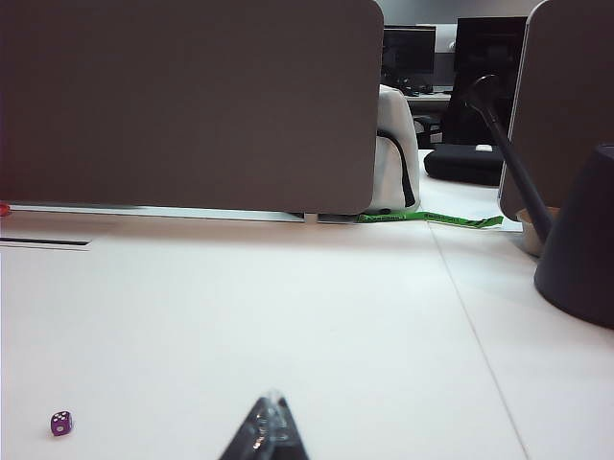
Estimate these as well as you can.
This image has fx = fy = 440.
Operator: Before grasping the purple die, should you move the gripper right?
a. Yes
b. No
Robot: b
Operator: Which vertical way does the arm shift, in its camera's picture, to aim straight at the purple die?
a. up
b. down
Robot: b
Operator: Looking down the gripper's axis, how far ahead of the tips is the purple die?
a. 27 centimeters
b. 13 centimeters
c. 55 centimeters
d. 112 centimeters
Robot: b
